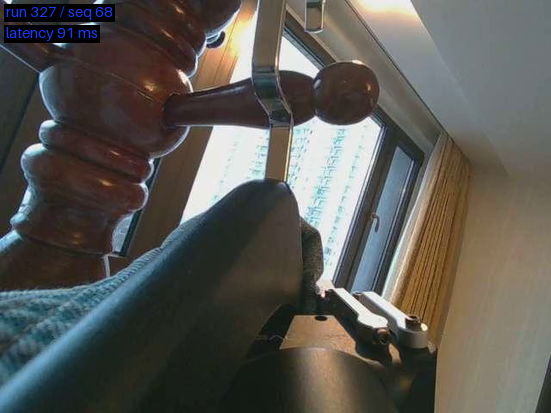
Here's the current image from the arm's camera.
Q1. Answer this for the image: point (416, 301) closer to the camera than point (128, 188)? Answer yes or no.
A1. no

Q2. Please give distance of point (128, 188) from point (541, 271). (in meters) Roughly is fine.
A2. about 2.5 m

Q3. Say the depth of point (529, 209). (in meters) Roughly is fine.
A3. about 2.1 m

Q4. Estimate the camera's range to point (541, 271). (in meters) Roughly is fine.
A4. about 2.0 m

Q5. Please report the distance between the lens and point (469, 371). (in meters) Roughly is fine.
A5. about 2.1 m

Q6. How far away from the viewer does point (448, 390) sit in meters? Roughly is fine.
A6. about 2.1 m

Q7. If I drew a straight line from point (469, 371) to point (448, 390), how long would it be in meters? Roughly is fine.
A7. about 0.2 m

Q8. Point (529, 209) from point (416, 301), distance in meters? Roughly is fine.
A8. about 0.9 m

